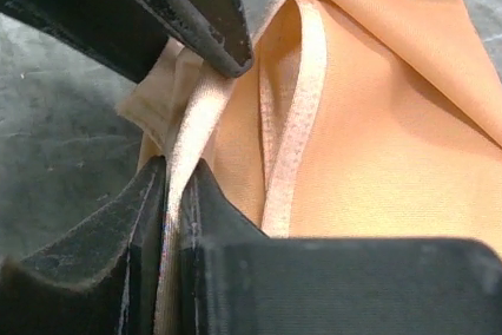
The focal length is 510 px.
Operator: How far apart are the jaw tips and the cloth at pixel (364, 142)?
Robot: about 57 mm
